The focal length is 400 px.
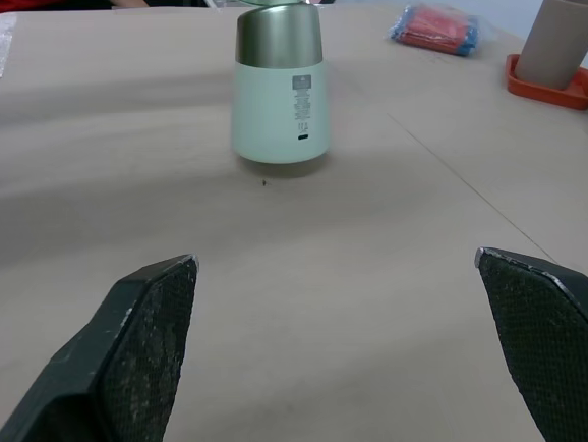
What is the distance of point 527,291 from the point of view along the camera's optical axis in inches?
3.04

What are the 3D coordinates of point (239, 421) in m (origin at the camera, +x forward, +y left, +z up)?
(0.167, 0.023, -0.085)

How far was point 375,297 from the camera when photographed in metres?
0.223

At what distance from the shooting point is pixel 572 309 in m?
0.065

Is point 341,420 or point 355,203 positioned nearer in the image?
point 341,420

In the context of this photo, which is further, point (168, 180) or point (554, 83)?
point (554, 83)

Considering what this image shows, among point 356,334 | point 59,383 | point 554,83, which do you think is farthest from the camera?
point 554,83

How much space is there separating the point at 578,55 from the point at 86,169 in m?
0.539

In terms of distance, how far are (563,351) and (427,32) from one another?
608 millimetres

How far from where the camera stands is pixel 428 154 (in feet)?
1.159

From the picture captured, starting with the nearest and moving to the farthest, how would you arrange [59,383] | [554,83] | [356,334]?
[59,383] < [356,334] < [554,83]

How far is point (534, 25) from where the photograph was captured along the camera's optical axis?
0.473 meters

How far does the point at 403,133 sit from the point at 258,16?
180mm

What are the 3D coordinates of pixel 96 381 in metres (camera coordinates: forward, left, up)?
(0.056, 0.028, -0.023)

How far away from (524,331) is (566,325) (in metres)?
0.014

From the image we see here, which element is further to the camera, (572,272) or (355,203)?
(355,203)

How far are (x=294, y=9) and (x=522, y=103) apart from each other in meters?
0.337

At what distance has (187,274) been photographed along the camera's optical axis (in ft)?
0.296

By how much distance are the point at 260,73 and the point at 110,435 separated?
255 mm

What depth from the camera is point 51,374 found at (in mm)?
57

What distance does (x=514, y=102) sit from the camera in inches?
18.21

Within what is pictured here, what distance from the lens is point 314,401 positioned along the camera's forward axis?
0.178 m

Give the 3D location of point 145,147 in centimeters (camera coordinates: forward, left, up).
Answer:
(33.1, 12.2, 6.1)
